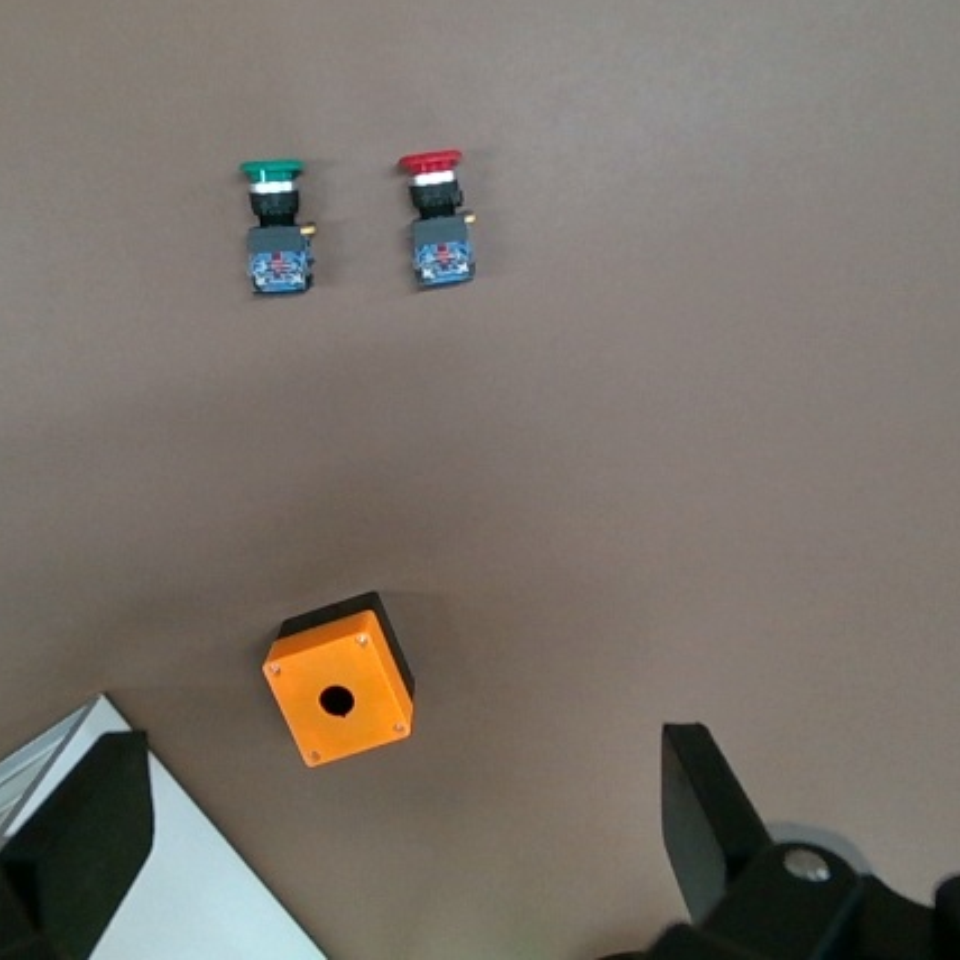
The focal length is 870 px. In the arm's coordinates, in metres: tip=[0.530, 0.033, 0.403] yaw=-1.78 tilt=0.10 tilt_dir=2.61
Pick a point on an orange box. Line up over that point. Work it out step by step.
Orange box: pixel (339, 685)
Spot straight below the gripper: (462, 383)
Gap right in the picture ≈ -0.077 m
Gap up in the picture ≈ -0.181 m
Picture right, in the arm's axes = (cos(yaw), sin(yaw)) = (cos(-1.78), sin(-1.78)) = (-0.208, -0.978)
Picture up, in the arm's axes = (-sin(yaw), cos(yaw)) = (0.978, -0.208)
Move = gap right · picture right + gap up · picture up = -0.077 · (-0.208, -0.978) + (-0.181) · (0.978, -0.208) = (-0.161, 0.113) m
Target = tip + move = (0.530, 0.033) + (-0.161, 0.113) = (0.369, 0.146) m
Length of the move = √((-0.161)² + 0.113²) = 0.197 m
Lined up before moving (within 0.02 m)? 0.197 ≥ 0.02, so no
